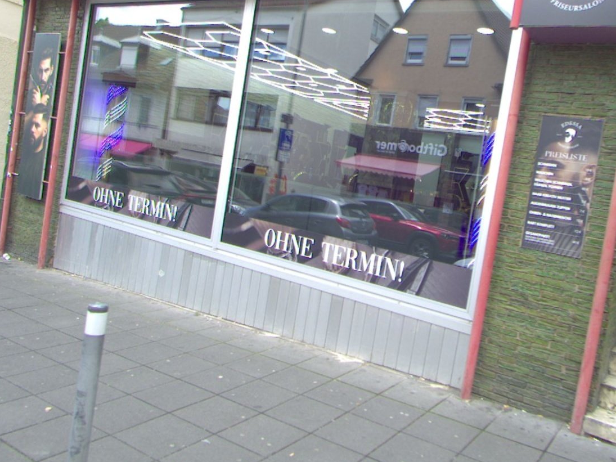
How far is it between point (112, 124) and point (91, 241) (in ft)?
4.95

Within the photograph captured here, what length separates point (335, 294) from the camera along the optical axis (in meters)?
4.96

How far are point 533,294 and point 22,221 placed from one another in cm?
695

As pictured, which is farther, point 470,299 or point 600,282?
point 470,299

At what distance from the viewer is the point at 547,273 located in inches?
152

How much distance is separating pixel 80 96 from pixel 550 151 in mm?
5902

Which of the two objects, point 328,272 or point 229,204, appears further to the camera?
point 229,204

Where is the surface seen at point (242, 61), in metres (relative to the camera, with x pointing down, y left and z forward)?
(-1.66, 0.64, 5.70)

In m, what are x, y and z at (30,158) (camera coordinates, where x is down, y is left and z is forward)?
(-0.93, 3.68, 7.87)

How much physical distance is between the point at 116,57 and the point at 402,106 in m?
4.62

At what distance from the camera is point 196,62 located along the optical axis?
10.1m

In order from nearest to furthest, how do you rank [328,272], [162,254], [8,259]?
[328,272] < [162,254] < [8,259]

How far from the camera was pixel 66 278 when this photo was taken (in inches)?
282

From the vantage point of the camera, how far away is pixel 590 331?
3.65 m

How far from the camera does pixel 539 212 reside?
152 inches

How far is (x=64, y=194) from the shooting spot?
7.56 meters

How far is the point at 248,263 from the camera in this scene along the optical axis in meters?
5.57

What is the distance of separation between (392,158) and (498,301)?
5923mm

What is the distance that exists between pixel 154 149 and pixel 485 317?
31309mm

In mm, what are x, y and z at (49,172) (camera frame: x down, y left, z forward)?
(-728, 3283, 7542)

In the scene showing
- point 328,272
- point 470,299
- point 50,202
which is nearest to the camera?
point 470,299

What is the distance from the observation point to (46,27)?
795 centimetres

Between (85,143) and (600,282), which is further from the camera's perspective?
(85,143)
